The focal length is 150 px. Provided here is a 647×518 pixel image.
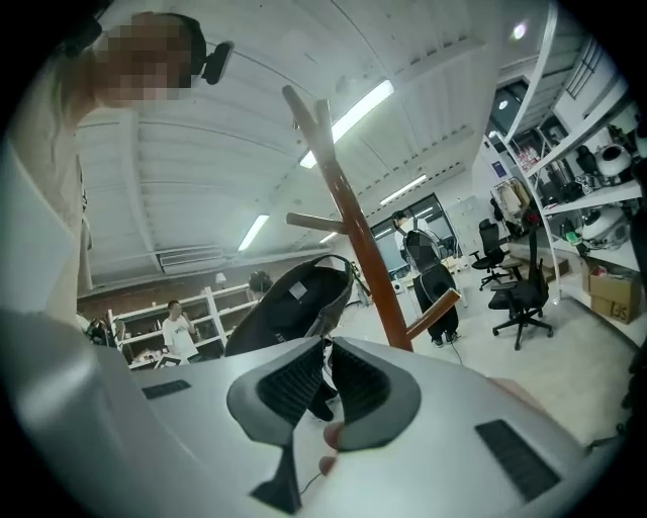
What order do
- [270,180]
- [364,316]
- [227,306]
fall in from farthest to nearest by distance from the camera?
[364,316] > [227,306] > [270,180]

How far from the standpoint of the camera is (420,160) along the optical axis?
254.8 centimetres

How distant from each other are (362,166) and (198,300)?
14.220 feet

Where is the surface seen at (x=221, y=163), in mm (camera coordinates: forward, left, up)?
(1352, 1212, 1140)

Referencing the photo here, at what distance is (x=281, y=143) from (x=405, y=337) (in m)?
2.06

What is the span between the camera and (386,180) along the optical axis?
305.2cm

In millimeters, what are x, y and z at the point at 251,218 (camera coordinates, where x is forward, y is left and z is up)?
(2670, 1467, 862)

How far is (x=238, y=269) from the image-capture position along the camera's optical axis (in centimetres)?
377.8

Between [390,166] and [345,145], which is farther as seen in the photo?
[390,166]

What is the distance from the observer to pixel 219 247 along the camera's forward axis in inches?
116.59

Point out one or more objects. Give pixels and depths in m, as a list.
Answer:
- wooden coat stand [357, 228]: 0.200 m
- dark cap [288, 309]: 0.311 m

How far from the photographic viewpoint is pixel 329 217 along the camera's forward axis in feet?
13.57

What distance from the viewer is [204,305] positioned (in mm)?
2880

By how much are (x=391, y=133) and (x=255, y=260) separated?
4136mm

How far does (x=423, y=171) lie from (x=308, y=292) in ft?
14.69

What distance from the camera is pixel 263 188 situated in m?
2.08

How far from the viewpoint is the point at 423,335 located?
1932mm

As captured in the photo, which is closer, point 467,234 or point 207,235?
point 207,235
